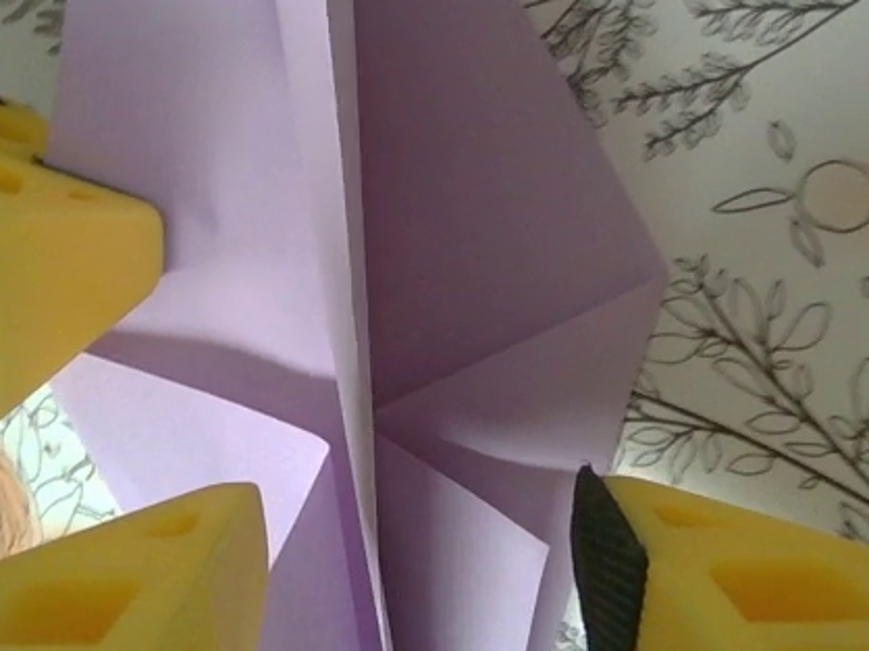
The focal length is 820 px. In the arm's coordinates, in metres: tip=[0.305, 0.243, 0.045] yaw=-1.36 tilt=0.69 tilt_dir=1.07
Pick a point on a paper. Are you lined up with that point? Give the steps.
Paper: pixel (416, 275)
Where the gripper would land if lowered vertically: (528, 451)
Error right in the picture ≈ -0.017 m
Error up in the picture ≈ 0.025 m
Picture right, in the arm's axes = (cos(yaw), sin(yaw)) = (cos(-1.36), sin(-1.36)) = (0.209, -0.978)
Picture up, in the arm's axes = (-sin(yaw), cos(yaw)) = (0.978, 0.209)
Move = error right * picture right + error up * picture up = -0.017 * (0.209, -0.978) + 0.025 * (0.978, 0.209) = (0.021, 0.022) m
New position = tip + move = (0.305, 0.243) + (0.021, 0.022) = (0.326, 0.265) m
Length of the move = sqrt(0.021^2 + 0.022^2) = 0.030 m
Lined up (within 0.02 m)? 0.030 >= 0.02, so no
